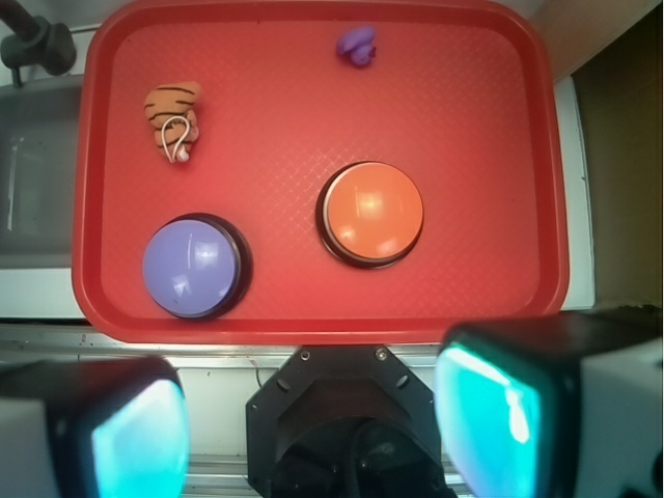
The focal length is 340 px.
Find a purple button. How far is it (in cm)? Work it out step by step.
Pixel: (190, 268)
Endpoints: (163, 307), (216, 227)
Size in the image = √((216 − 163)² + (307 − 227)²) = 96 px
Physical size ≈ 7.0 cm
Distance = focal length × physical size ÷ size in the image = 340 × 7.0 ÷ 96 = 24.8 cm
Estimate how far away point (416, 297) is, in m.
0.283
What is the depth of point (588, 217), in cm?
29.1
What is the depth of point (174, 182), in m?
0.285
